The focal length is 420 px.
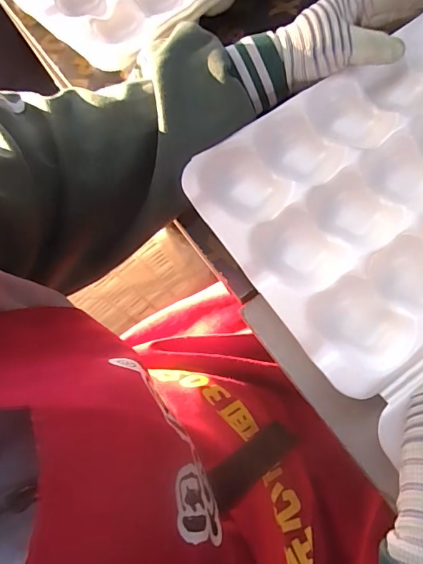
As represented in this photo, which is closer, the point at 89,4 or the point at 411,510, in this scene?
the point at 411,510

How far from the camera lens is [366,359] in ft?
0.873

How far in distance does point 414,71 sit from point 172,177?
0.227m

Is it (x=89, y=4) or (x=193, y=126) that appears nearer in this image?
(x=193, y=126)

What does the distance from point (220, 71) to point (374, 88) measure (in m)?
0.142

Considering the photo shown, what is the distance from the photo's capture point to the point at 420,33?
0.330 m

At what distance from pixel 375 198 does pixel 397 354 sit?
12.1 centimetres

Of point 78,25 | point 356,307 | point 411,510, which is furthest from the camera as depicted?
point 78,25

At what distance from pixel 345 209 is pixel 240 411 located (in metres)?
0.229

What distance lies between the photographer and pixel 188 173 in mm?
318

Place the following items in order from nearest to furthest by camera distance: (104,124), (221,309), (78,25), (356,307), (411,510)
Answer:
(411,510) < (356,307) < (104,124) < (78,25) < (221,309)

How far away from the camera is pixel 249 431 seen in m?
0.413

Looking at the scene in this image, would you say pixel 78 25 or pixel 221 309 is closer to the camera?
pixel 78 25

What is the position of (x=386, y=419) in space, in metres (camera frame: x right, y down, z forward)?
(0.108, 0.084, 0.245)

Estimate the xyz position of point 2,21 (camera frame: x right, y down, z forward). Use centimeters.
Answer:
(-45.4, -57.7, 97.4)

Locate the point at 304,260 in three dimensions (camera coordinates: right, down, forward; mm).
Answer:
(69, -16, 299)

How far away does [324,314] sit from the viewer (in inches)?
11.08

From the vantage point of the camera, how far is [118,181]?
1.031ft

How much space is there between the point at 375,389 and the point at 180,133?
228 mm

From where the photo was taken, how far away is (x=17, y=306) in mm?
272

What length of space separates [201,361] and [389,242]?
0.261m

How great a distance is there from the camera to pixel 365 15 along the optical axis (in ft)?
1.047

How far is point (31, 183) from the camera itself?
269 millimetres
